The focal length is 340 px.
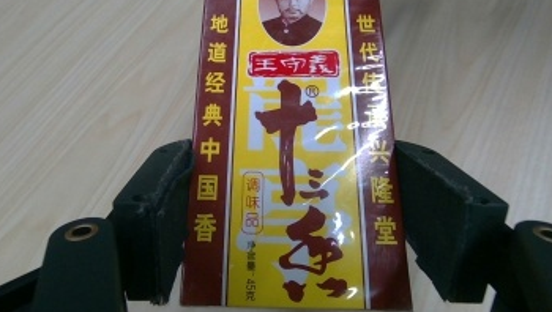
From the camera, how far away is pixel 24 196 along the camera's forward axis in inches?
7.79

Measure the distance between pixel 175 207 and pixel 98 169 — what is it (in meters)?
0.148

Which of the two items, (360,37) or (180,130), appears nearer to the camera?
(360,37)

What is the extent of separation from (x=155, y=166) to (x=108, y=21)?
0.783ft

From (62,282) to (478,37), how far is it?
0.747 ft

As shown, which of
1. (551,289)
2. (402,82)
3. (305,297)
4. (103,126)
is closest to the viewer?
(551,289)

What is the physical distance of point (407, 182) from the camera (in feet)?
0.279

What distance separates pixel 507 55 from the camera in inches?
7.47

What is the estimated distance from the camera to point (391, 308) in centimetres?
7.7

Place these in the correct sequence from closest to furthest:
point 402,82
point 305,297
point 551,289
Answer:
point 551,289, point 305,297, point 402,82

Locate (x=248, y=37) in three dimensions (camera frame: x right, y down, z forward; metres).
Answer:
(-0.008, -0.033, 0.094)

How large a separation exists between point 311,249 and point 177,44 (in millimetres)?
201

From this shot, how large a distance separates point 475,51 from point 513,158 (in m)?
0.068

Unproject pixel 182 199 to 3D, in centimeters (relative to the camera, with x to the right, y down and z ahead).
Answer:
(-2.2, 1.0, 7.9)

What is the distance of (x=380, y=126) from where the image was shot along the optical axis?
0.088m

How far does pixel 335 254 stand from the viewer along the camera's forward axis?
0.262 ft

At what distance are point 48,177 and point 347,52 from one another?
19.6cm

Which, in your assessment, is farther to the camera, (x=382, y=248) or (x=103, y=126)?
(x=103, y=126)

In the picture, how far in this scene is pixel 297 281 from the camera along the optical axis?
7.8 cm

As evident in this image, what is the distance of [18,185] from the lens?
7.98 inches

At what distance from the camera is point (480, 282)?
0.239 feet

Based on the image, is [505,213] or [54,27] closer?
[505,213]

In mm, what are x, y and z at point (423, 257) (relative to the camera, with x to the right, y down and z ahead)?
(34, 24, 82)
